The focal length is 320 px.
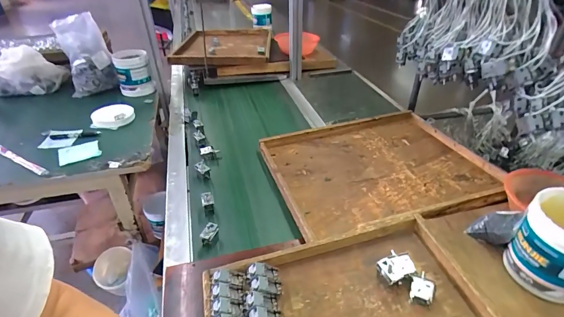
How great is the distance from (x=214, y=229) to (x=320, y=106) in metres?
0.597

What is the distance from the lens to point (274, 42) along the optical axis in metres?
1.220

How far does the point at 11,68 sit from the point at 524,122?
1.389 meters

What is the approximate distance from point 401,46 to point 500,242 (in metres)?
0.640

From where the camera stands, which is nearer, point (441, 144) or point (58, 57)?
point (441, 144)

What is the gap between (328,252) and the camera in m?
0.570

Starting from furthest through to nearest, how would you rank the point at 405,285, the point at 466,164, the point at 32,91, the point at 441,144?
the point at 32,91 > the point at 441,144 > the point at 466,164 > the point at 405,285

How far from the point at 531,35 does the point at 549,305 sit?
1.602ft

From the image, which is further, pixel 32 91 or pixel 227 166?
pixel 32 91

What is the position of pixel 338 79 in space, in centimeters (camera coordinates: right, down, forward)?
(21.6, -30.3, 122.7)

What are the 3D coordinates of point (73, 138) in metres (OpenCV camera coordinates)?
(-0.566, -0.056, 0.870)

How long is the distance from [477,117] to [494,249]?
0.768 m

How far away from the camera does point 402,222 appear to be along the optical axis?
0.578 metres

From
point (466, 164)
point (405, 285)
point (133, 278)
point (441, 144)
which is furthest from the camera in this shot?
point (133, 278)

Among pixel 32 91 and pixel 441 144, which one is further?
pixel 32 91

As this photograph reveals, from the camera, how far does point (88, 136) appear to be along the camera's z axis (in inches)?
35.16

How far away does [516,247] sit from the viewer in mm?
506

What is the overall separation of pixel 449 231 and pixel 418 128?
391mm

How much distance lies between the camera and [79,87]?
107.1 centimetres

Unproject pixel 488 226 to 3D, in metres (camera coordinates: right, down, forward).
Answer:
(0.365, 0.120, 0.565)

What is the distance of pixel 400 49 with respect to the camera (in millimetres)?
984

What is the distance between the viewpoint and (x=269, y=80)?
4.175ft

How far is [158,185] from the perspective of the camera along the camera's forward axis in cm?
140.2
